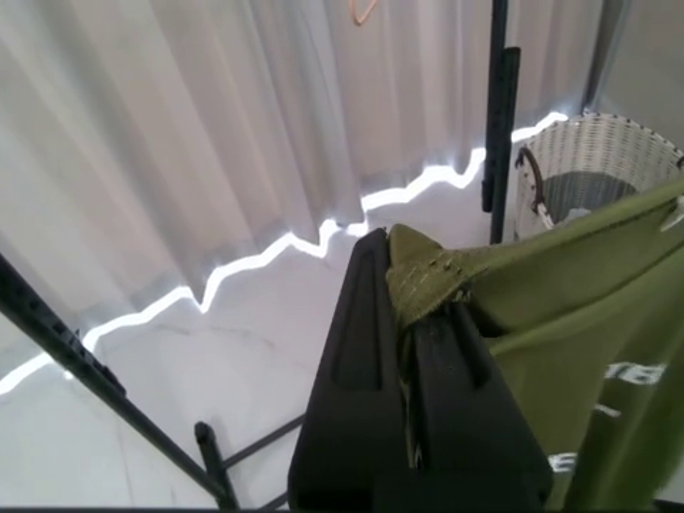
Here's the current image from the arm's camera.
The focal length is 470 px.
the depth at the spot at (x=577, y=111)?
Around 1.72 meters.
I want to know how far the spot at (x=334, y=77) is from the camera.
The depth is 1.25 meters.
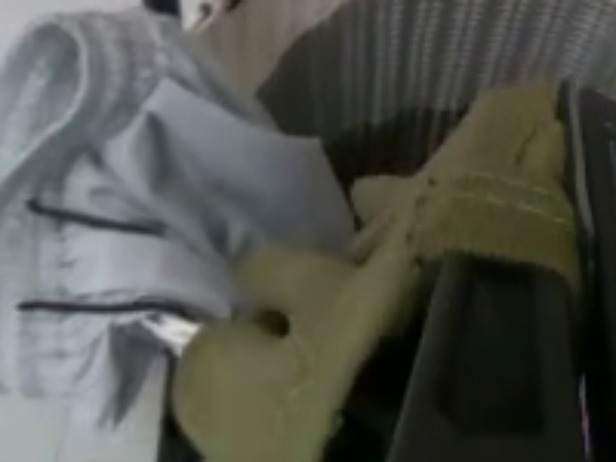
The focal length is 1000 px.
the depth at the spot at (x=124, y=244)?
Around 0.51 meters.
I want to know how far the spot at (x=50, y=352) is from the camera.
The depth is 0.52 meters.
